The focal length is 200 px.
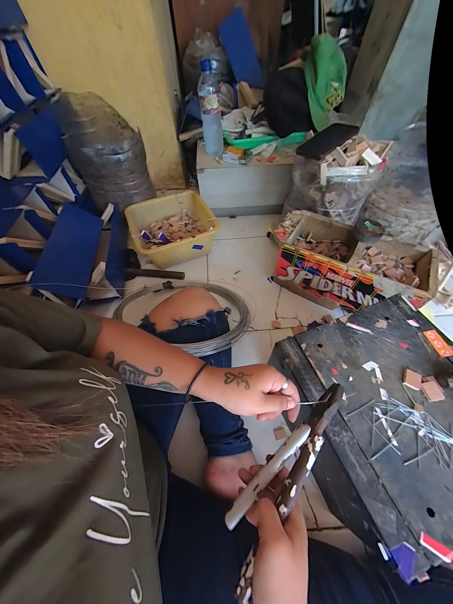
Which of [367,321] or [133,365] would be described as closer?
[133,365]

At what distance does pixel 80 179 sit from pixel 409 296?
1.09 m

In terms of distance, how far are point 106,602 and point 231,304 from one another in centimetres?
53.9

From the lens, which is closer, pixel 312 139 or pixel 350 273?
pixel 350 273

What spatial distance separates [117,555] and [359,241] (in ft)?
1.96

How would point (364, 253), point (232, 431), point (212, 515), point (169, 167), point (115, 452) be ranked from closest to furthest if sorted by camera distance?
point (115, 452) < point (212, 515) < point (232, 431) < point (364, 253) < point (169, 167)

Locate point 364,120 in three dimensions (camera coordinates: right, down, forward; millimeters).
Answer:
(547, -718, 811)

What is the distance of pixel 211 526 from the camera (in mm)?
303

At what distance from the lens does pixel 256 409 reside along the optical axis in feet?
0.77

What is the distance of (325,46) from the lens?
643mm

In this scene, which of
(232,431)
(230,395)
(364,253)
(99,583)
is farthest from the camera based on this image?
(364,253)

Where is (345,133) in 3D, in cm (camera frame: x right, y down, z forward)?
(32.2, -45.7, 55.6)

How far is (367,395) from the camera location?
0.30 m

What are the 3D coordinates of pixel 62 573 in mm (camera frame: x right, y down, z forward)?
(-100, 165, 125)

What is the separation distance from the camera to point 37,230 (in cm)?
56.9

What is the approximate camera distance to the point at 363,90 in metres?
0.81

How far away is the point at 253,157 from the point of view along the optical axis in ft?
2.35

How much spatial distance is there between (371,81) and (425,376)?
1.06 metres

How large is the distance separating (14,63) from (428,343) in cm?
115.3

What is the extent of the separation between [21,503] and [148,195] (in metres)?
0.84

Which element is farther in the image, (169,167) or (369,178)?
(169,167)

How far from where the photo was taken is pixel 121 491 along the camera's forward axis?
0.552 ft

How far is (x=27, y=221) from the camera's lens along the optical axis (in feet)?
1.78
